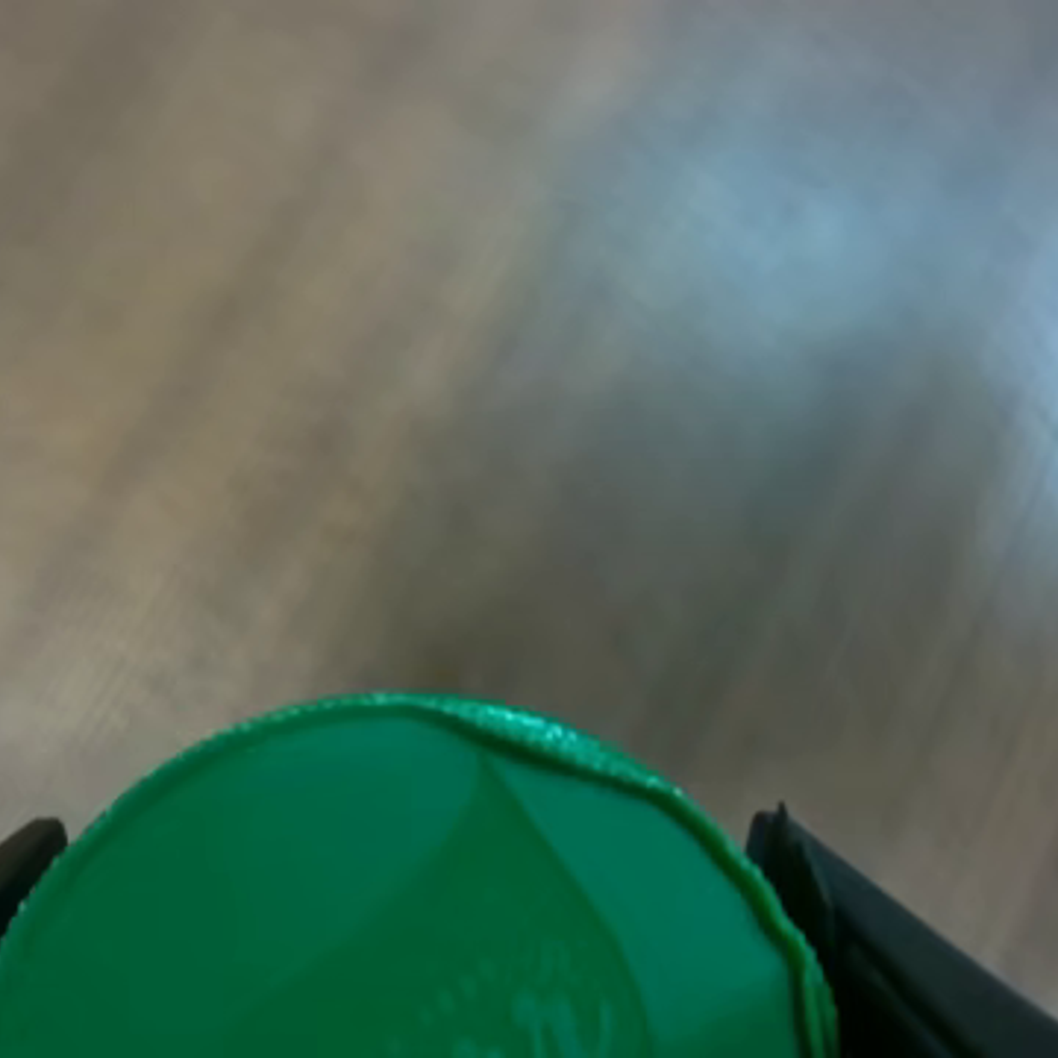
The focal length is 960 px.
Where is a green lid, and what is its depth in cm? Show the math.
Pixel: (401, 877)
Endpoints: (45, 875), (759, 875)
Span in the image = 759 - 45 = 714 px
Real span ≈ 5.4 cm
Depth = focal length · real span / span in the image = 960 · 5.4 / 714 = 7.3 cm
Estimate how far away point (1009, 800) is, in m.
0.200
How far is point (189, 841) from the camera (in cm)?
7.2
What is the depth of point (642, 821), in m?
0.073
